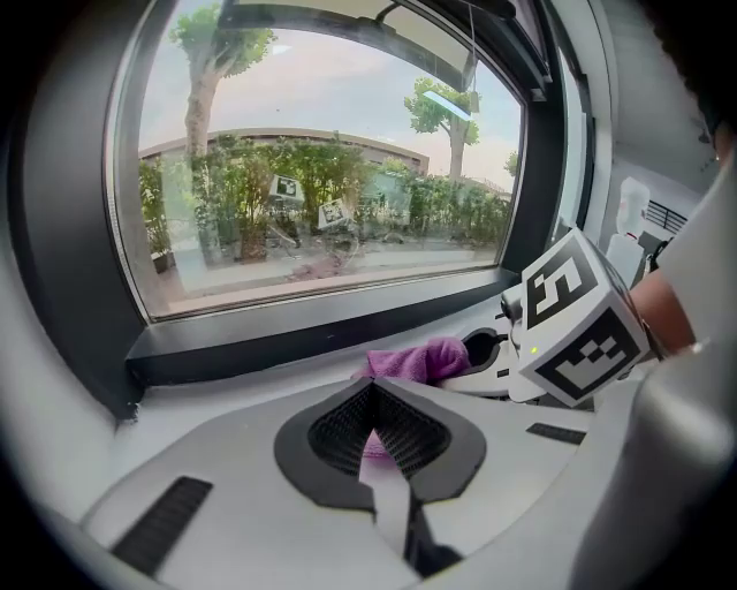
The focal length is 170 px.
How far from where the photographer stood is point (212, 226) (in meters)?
0.172

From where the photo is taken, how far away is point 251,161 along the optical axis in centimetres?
16.2

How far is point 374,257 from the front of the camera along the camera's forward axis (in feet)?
0.994

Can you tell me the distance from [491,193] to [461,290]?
12.03 inches

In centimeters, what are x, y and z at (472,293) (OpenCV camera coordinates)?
(21.7, -0.1, 33.6)

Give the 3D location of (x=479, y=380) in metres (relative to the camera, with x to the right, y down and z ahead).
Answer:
(0.091, 0.072, 0.121)

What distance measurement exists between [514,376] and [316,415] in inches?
5.03

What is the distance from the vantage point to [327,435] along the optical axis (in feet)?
0.206

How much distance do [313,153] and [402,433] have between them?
300mm

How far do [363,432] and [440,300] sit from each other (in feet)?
0.807

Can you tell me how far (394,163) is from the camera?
0.243 metres

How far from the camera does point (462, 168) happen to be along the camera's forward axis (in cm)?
30.1

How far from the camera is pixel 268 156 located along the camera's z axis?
0.168 meters

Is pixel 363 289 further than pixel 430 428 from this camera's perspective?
Yes

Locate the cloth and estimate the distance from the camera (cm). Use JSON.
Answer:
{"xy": [417, 362], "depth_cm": 15.9}

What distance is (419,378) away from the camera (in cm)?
15.3

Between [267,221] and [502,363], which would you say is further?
[267,221]

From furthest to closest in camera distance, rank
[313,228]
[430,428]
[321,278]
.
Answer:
[321,278] > [313,228] > [430,428]
